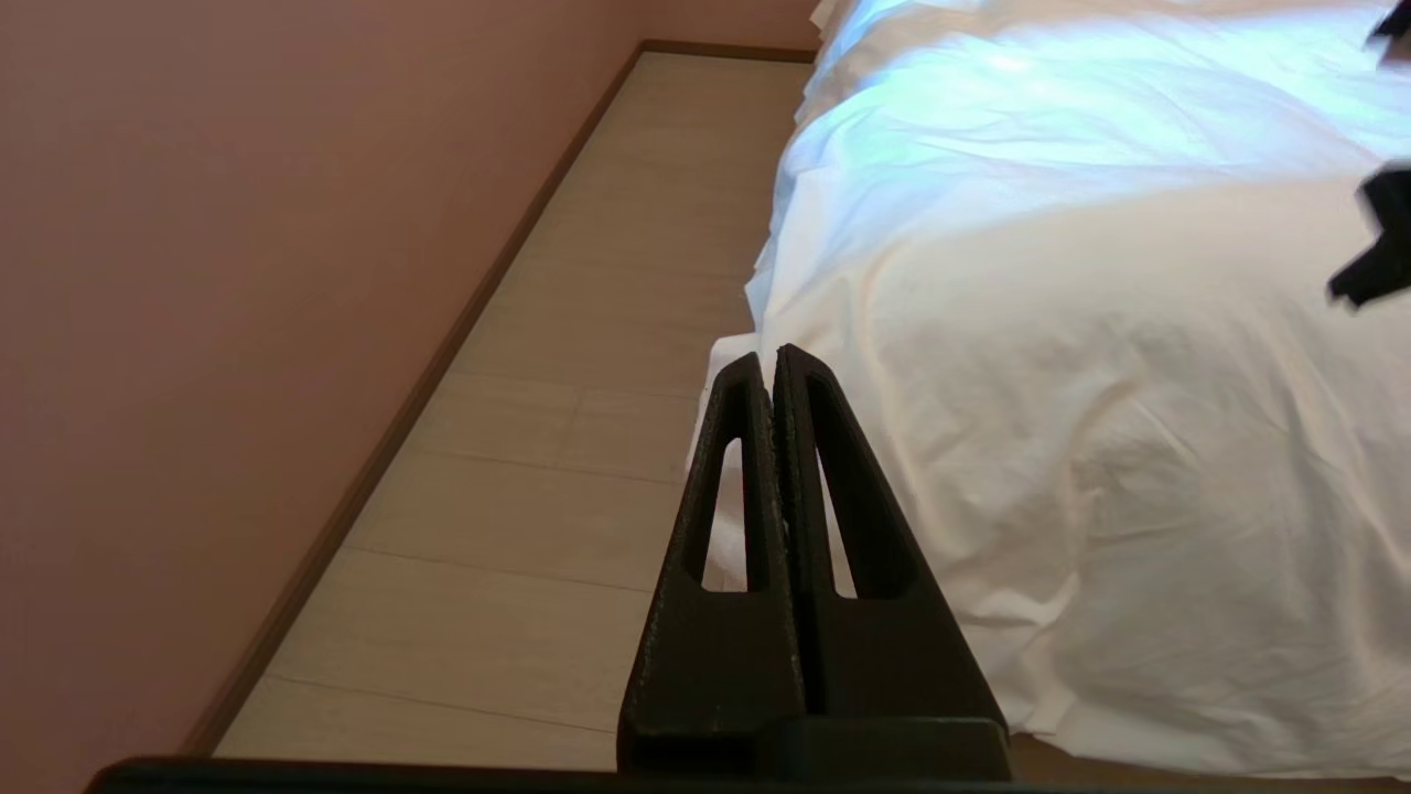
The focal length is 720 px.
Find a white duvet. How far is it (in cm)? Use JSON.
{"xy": [1070, 224], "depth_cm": 56.5}
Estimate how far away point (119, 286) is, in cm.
64.5
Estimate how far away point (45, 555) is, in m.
0.614
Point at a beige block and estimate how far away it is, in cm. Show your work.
Location: (305, 723)
Edges: (240, 716), (602, 731)
Span in the image = sqrt((602 - 240)^2 + (731 - 716)^2) = 362 px
True span: about 43.7 cm
Depth = focal length * true span / span in the image = 720 * 43.7 / 362 = 86.9 cm
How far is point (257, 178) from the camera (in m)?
0.793
